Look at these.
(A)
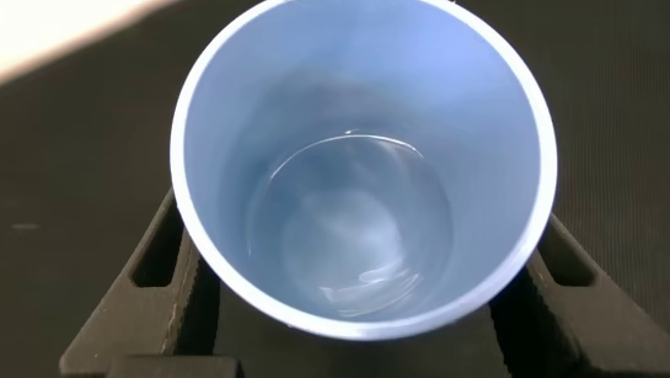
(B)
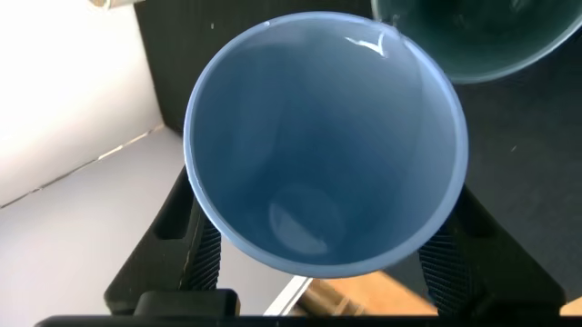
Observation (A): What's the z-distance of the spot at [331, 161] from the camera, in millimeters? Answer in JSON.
{"value_mm": 134}
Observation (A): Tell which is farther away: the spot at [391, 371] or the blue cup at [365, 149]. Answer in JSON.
{"value": "spot at [391, 371]"}
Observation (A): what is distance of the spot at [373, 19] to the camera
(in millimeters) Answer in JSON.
{"value_mm": 95}
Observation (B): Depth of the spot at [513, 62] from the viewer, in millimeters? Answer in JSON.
{"value_mm": 118}
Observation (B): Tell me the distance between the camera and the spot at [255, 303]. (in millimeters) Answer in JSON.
{"value_mm": 375}
